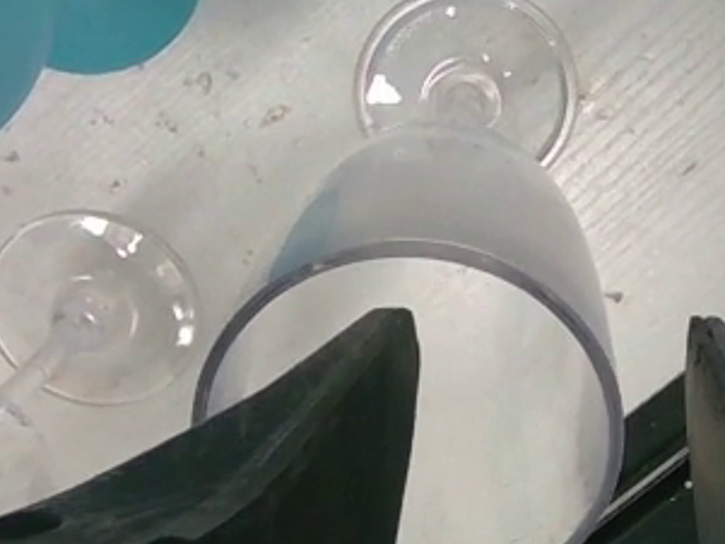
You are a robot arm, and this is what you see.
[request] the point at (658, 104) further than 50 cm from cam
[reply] No
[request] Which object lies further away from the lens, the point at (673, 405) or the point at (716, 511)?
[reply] The point at (673, 405)
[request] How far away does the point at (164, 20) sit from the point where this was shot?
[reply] 32.8 cm
